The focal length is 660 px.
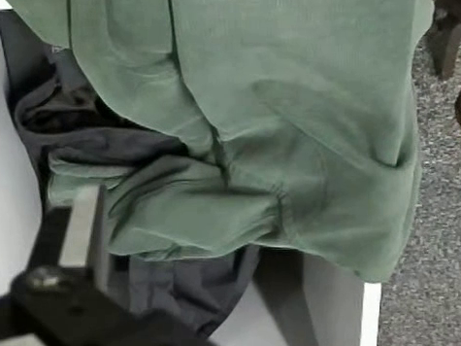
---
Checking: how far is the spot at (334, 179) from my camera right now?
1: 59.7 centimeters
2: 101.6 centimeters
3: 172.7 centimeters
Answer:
1
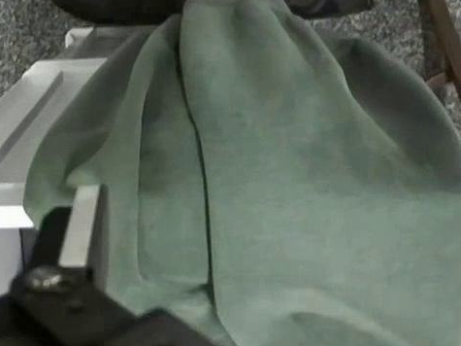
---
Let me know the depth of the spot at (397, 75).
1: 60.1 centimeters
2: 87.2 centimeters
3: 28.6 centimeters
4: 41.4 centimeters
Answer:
1
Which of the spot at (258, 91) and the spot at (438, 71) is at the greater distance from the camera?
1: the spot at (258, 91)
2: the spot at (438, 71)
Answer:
2
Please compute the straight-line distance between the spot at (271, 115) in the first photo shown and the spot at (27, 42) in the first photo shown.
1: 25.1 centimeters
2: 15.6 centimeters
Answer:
1
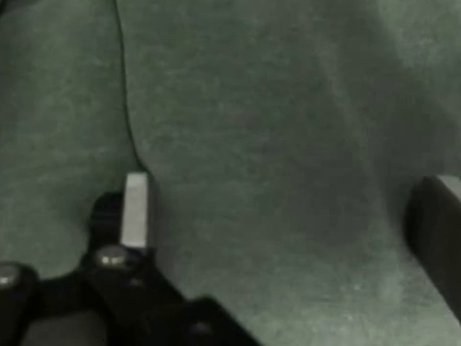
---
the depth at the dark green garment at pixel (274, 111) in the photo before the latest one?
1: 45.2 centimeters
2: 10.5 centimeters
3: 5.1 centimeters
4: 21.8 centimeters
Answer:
1
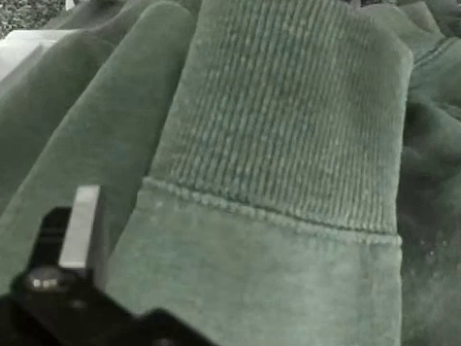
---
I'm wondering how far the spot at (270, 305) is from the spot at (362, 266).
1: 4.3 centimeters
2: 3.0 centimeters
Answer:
2
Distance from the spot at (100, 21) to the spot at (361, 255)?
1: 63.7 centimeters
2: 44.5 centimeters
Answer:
1
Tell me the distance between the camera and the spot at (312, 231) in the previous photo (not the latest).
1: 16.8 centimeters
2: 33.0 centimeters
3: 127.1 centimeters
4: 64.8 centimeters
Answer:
1
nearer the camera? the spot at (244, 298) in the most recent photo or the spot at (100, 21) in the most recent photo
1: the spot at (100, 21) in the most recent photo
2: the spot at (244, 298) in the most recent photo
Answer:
2
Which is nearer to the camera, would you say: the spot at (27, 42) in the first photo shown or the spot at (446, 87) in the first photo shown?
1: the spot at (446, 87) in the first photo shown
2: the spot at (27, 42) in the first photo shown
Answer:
2
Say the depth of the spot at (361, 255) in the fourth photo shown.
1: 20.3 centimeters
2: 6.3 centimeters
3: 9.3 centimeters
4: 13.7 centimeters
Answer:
1
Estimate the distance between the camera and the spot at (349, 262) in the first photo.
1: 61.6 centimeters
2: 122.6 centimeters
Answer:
1
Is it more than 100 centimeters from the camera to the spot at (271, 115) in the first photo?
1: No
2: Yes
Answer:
1
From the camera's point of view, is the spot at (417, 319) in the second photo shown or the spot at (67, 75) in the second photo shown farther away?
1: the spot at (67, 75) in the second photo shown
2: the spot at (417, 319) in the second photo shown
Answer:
1
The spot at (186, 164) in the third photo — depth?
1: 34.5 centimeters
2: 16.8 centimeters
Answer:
2
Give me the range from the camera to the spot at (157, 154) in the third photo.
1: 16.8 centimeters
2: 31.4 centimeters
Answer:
1
